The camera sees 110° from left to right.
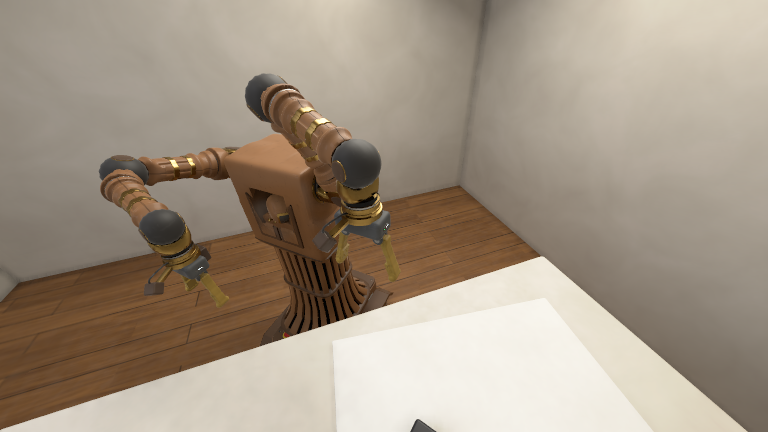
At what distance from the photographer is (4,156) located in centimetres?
145.9

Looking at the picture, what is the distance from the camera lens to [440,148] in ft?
7.692

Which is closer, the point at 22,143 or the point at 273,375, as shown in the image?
the point at 273,375

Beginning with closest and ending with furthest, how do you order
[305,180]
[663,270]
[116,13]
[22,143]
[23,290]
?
[305,180] → [663,270] → [116,13] → [22,143] → [23,290]

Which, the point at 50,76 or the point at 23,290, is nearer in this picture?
the point at 50,76

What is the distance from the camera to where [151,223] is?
0.521m

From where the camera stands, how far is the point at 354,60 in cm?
175.5

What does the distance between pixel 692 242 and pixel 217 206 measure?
2.603m

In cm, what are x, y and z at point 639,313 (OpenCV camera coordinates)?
(125.2, 47.8, 134.1)

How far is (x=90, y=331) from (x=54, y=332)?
0.203 m

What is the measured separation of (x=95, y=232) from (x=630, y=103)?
122.13 inches

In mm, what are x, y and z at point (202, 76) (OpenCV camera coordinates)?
(-1026, -788, 1547)

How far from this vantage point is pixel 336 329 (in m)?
0.675

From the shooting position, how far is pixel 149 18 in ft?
4.441

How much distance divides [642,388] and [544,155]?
4.573 ft

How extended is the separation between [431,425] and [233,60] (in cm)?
189.6

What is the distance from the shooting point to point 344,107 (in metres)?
1.895

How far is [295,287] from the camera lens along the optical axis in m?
1.155

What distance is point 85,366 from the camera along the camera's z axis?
53.72 inches

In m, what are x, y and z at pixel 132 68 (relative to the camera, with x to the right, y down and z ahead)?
(-1.317, -0.772, 1.433)

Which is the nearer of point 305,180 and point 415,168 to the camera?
point 305,180

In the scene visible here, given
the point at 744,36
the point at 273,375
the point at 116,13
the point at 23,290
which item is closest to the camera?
the point at 273,375

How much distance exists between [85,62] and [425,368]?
2.071 m
